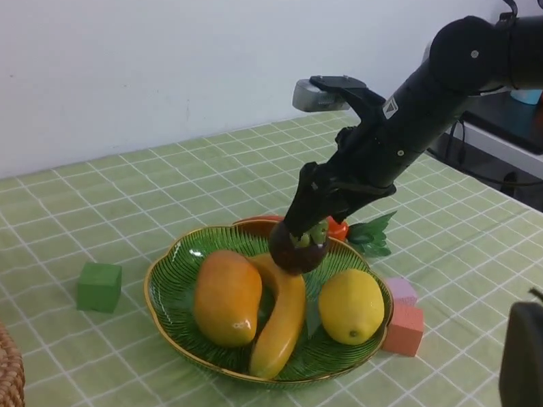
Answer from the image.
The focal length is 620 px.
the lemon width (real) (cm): 6.3
